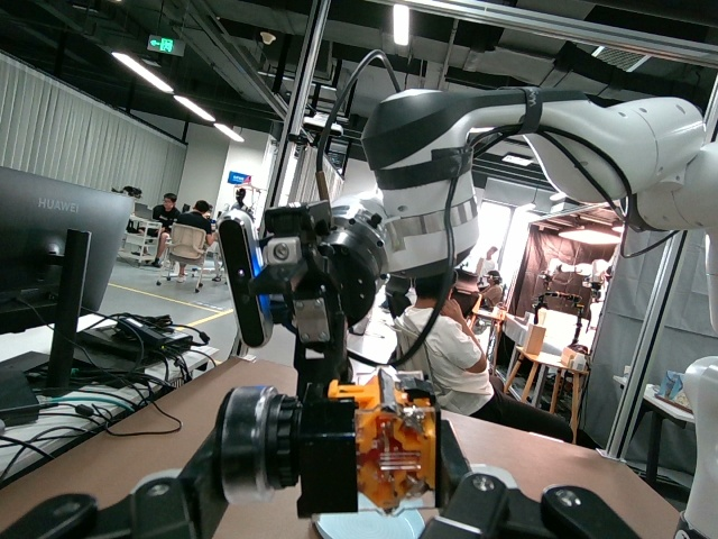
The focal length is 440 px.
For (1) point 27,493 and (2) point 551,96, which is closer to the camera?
(2) point 551,96

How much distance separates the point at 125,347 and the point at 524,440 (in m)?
1.127

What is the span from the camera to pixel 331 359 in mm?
346

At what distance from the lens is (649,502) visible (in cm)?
105.6

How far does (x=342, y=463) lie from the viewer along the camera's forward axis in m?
0.126

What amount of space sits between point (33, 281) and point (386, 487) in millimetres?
978

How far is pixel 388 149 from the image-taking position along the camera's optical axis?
1.225 feet

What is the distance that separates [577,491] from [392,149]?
314mm

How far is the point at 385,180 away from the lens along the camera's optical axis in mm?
388

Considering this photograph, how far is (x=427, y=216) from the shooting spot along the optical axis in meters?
0.384

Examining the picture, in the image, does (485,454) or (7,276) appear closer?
(7,276)

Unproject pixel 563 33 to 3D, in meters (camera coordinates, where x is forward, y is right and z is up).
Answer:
(1.372, 0.641, 0.768)

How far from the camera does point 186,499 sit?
0.115 m

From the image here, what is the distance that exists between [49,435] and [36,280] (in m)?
0.313

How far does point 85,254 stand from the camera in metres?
0.912

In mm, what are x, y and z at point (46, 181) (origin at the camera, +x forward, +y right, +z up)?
(826, -606, 178)

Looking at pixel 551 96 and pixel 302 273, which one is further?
pixel 551 96
